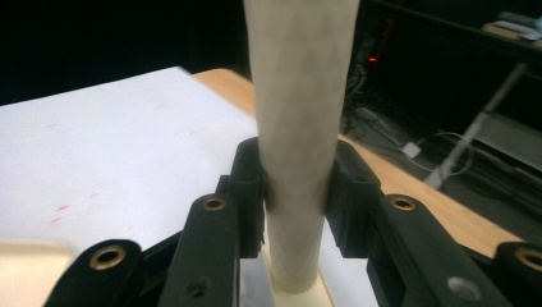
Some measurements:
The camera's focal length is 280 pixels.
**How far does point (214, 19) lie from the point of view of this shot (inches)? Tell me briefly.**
45.4 inches from the camera.

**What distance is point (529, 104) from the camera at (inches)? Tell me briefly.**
It's about 44.7 inches away.

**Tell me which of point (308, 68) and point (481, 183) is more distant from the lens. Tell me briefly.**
Point (481, 183) sits farther back.

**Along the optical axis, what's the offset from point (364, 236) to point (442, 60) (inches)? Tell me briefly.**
Around 52.3 inches deeper.

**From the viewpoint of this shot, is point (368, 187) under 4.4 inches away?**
Yes

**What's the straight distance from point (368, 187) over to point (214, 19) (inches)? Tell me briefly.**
Close to 49.0 inches.

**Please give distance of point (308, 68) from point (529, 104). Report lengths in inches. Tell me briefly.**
~59.9 inches

